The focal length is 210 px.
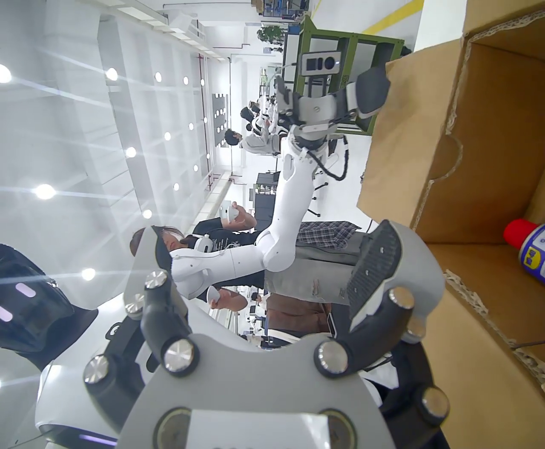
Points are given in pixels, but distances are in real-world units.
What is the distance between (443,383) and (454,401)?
17 millimetres

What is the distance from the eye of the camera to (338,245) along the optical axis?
908mm

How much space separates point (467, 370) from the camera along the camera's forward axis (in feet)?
0.50

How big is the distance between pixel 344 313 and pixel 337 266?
1.268ft

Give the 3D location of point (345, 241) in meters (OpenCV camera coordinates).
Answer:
(0.364, 0.110, 0.908)

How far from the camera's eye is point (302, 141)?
13.93 inches

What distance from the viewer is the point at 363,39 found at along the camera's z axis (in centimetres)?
122.1

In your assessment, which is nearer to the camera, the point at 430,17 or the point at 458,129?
the point at 458,129

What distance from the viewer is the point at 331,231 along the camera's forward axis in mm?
940

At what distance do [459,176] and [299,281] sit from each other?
0.69 metres

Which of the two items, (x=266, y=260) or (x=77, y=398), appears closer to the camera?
(x=77, y=398)

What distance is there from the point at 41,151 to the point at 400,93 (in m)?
4.64

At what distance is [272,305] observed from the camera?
4.832 feet

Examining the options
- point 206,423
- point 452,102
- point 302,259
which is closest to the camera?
point 206,423

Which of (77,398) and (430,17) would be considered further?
(430,17)

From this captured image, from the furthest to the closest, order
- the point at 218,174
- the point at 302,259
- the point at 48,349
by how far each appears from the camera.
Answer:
the point at 218,174 → the point at 302,259 → the point at 48,349

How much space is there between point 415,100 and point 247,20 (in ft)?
21.42

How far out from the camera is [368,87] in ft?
0.82

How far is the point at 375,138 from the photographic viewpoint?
295 mm

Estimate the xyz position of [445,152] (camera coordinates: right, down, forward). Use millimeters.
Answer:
(196, -70, 206)

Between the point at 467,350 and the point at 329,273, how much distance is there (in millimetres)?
692

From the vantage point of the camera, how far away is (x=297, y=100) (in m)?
0.29

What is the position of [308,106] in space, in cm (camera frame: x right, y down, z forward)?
(6.4, -16.2, 29.3)
